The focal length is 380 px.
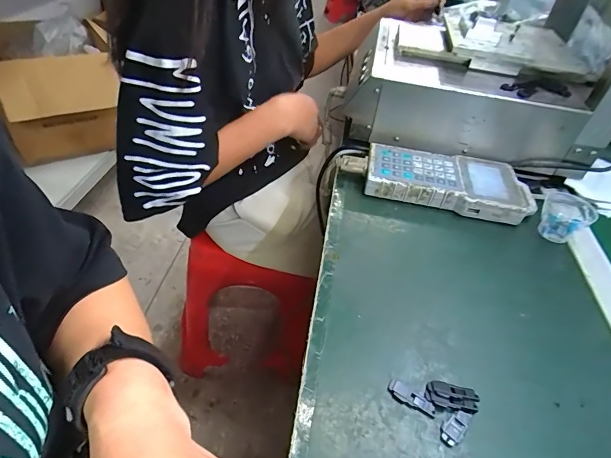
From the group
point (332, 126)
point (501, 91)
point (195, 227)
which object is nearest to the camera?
point (501, 91)

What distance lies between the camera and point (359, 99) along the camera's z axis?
1.869 feet

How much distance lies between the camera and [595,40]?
0.76 m

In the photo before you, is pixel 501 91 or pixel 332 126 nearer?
pixel 501 91

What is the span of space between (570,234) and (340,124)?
36.4cm

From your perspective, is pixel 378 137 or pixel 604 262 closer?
pixel 604 262

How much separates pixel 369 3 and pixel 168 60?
0.85 meters

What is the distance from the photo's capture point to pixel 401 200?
501 mm

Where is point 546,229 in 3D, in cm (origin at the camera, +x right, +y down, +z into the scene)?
(29.8, 0.0, 47.3)

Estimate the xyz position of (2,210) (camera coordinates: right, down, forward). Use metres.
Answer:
(-0.163, -0.010, 0.206)

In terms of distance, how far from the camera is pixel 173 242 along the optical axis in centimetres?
136.2

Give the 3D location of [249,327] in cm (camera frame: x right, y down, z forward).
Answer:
(-16.7, 29.1, 113.8)

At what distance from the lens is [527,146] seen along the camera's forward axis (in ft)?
1.76

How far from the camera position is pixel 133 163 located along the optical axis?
0.51 m

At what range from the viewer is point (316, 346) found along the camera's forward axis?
0.34m

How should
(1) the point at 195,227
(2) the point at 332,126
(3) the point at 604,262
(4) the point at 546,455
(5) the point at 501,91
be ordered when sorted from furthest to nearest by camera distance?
(1) the point at 195,227, (2) the point at 332,126, (5) the point at 501,91, (3) the point at 604,262, (4) the point at 546,455

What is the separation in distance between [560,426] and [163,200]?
512mm

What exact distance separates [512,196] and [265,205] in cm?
38.7

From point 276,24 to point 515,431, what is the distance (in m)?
0.60

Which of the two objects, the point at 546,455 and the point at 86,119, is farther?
the point at 86,119

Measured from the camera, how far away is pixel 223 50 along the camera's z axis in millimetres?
486

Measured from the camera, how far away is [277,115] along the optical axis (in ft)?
1.85

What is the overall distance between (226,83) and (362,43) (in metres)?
0.46
